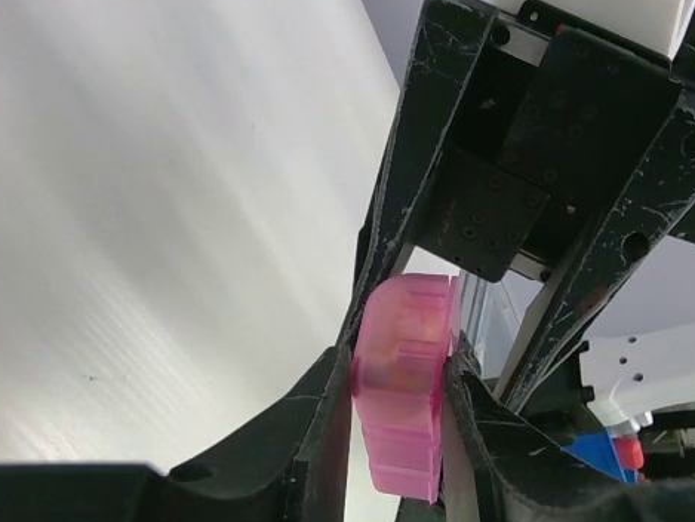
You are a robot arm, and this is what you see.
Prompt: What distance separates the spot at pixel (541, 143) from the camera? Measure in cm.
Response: 19cm

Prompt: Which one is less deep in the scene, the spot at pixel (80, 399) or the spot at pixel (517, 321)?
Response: The spot at pixel (80, 399)

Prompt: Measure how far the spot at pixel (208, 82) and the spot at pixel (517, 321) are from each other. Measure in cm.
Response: 65cm

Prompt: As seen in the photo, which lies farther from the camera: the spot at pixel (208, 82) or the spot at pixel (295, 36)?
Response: The spot at pixel (295, 36)

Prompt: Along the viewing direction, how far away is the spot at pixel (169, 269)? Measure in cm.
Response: 31cm

